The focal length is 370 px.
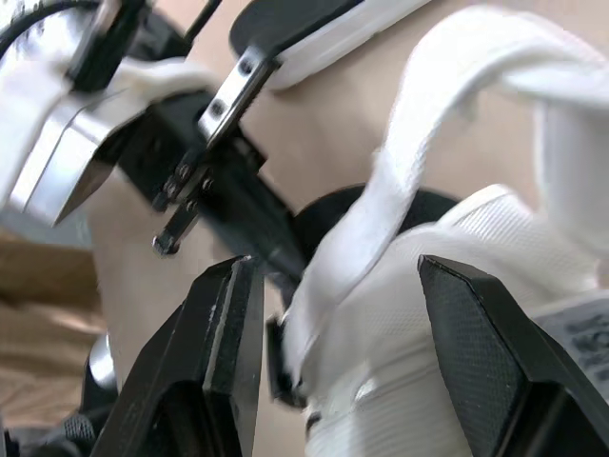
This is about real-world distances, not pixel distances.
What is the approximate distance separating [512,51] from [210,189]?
129mm

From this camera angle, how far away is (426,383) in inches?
3.67

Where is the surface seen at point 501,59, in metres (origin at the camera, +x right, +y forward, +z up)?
(0.047, 0.085, 0.041)

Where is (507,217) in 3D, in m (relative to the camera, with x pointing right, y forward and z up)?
(0.065, 0.115, 0.005)

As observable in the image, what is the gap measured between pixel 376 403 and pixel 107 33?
134 millimetres

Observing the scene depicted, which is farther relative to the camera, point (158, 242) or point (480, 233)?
point (158, 242)

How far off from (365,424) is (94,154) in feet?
0.369

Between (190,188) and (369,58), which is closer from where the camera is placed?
(190,188)

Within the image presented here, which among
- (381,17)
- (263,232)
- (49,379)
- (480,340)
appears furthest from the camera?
(49,379)

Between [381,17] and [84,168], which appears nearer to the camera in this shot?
[84,168]

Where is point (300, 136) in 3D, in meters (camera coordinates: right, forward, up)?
(-0.003, 0.241, 0.063)

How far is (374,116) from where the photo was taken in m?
0.221

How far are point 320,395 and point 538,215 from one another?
0.287 feet

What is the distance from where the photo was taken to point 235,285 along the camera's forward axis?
0.076 meters

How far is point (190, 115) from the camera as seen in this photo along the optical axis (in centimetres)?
16.3

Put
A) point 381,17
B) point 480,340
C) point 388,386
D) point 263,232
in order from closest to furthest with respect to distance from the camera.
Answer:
1. point 480,340
2. point 388,386
3. point 263,232
4. point 381,17

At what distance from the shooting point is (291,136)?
0.243 meters

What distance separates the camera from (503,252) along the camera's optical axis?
0.113 meters

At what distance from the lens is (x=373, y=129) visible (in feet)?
0.718

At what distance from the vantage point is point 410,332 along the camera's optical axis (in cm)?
10.2

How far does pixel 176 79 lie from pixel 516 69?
137 mm

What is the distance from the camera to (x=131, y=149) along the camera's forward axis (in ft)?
0.529

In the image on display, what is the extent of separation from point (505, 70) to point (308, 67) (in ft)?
0.574
